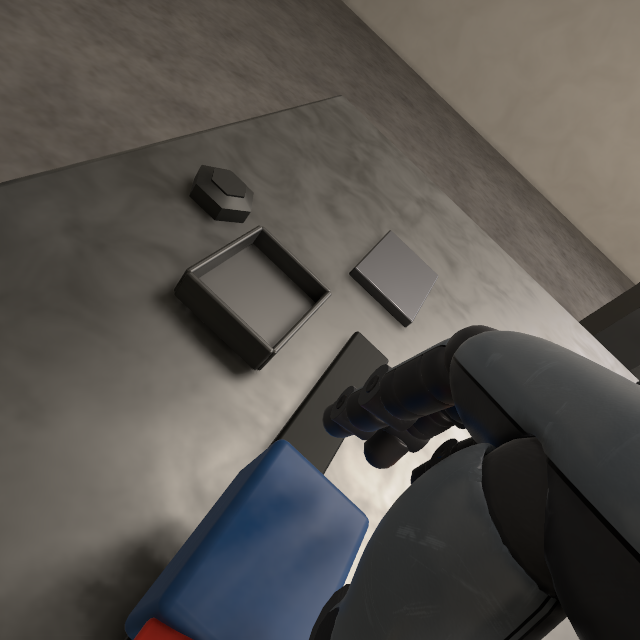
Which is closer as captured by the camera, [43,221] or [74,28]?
[43,221]

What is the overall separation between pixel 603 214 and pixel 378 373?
5397 mm

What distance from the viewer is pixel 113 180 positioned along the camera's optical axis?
0.39m

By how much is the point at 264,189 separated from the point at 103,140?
142.8 centimetres

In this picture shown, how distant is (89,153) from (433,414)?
5.609 ft

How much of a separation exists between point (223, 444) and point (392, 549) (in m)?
0.23

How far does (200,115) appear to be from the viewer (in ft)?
6.95

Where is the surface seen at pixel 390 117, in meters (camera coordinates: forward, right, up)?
(3.577, 0.506, 1.454)

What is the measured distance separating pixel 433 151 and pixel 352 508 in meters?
3.80

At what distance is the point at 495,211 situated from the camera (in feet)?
12.13

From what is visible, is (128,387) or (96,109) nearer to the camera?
(128,387)

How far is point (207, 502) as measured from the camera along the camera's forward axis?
28.0cm

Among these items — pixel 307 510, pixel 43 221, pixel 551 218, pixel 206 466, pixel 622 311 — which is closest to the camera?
pixel 307 510

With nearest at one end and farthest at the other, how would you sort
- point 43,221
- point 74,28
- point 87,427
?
point 87,427, point 43,221, point 74,28

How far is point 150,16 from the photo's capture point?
2.38 meters

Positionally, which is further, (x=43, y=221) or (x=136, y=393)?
(x=43, y=221)

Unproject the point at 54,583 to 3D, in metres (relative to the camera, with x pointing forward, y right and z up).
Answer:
(0.219, -0.117, -0.116)

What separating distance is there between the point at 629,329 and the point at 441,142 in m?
2.68

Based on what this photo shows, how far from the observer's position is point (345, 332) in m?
0.44

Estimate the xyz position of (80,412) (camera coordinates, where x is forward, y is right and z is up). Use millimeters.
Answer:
(269, -129, -50)

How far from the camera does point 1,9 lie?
1.77 meters

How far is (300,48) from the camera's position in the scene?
10.954ft

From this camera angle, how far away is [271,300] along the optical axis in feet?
1.31
